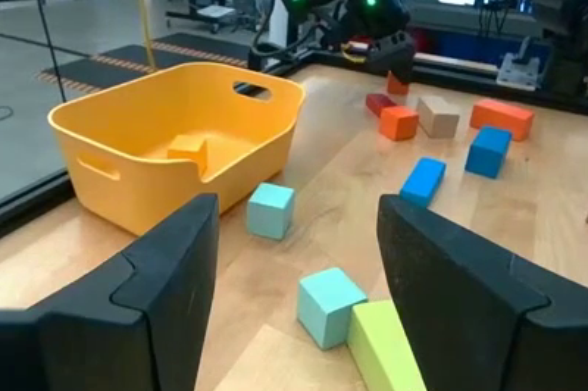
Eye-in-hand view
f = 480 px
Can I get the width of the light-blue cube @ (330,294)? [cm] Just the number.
4.0
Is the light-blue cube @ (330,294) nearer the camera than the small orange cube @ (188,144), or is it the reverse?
light-blue cube
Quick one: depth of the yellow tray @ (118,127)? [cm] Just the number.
43.5
